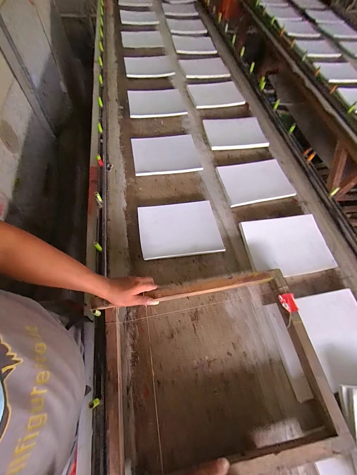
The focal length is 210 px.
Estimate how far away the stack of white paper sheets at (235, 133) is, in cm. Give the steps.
Edges: (206, 135), (262, 132)
Actual size ~ 25.9 cm
Size in the image = sqrt((262 - 206)**2 + (135 - 132)**2) = 56 px
Depth = focal length * actual size / size in the image = 210 * 25.9 / 56 = 97.1 cm
